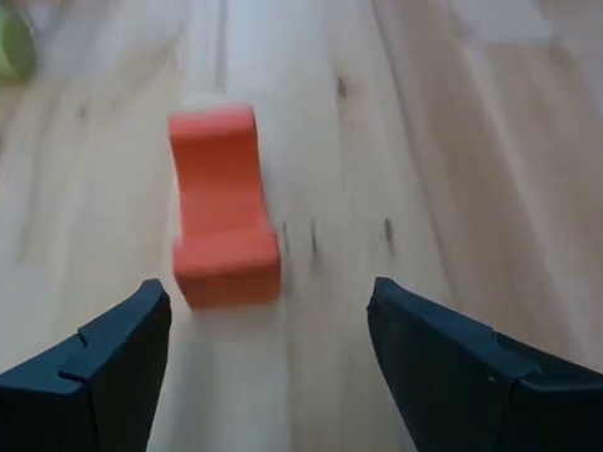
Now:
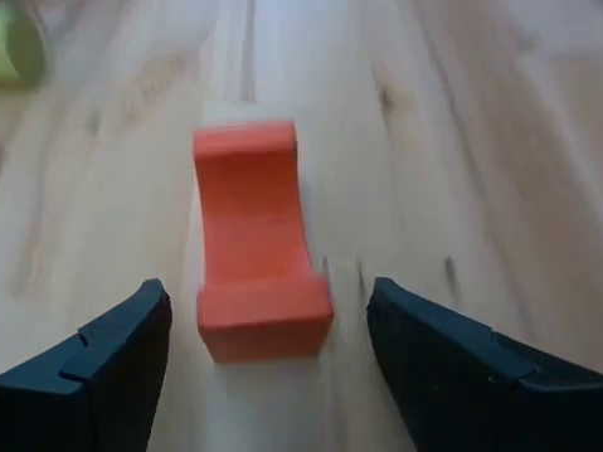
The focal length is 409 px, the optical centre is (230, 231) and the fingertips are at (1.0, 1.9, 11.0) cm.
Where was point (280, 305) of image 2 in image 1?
[241, 255]
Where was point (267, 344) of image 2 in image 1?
[233, 291]
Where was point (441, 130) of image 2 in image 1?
[387, 113]
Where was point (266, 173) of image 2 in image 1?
[230, 150]
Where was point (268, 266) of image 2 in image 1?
[233, 226]
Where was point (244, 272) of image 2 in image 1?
[213, 232]
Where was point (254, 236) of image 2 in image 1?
[222, 203]
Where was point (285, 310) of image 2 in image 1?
[244, 258]
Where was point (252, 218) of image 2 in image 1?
[220, 189]
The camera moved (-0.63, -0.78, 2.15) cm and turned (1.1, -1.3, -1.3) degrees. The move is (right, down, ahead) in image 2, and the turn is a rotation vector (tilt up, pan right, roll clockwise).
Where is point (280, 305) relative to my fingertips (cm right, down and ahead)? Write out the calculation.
Match in image 1: (241, 255)
Lens distortion: small
With the camera's turn undone = (241, 255) rotated by (-1.1, 1.3, 1.3) degrees = (250, 263)
Disparity in y = 263 - 305 = -42 px
Pixels from centre = 263 - 231 = 32 px
Depth = (focal length * move down - pixels from centre * move ahead) / disparity = (409 * (-0.78) - 32 * 2.15) / (-42) = (-319.02 - 68.8) / (-42) = -387.82 / (-42) = 9.2 cm
Right of the camera = (x - centre x) * depth / focal length = (280 - 230) * 9.2 / 409 = 1.1 cm
Down from the camera = (y - centre y) * depth / focal length = (305 - 231) * 9.2 / 409 = 1.7 cm
Offset = (right, down, depth) - fingertips = (1.1, 1.7, 9.2) - (1.0, 1.9, 11.0) = (0.1, -0.2, -1.8) cm
Between the fingers? yes
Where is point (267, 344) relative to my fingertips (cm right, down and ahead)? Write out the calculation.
Match in image 1: (233, 291)
Lens distortion: small
With the camera's turn undone = (233, 291) rotated by (-1.1, 1.3, 1.3) degrees = (241, 299)
Disparity in y = 299 - 344 = -45 px
Pixels from centre = 299 - 231 = 68 px
Depth = (focal length * move down - pixels from centre * move ahead) / disparity = (409 * (-0.78) - 68 * 2.15) / (-45) = (-319.02 - 146.2) / (-45) = -465.22 / (-45) = 10.3 cm
Right of the camera = (x - centre x) * depth / focal length = (267 - 230) * 10.3 / 409 = 0.9 cm
Down from the camera = (y - centre y) * depth / focal length = (344 - 231) * 10.3 / 409 = 2.8 cm
Offset = (right, down, depth) - fingertips = (0.9, 2.8, 10.3) - (1.0, 1.9, 11.0) = (-0.1, 0.9, -0.7) cm
Between the fingers? yes
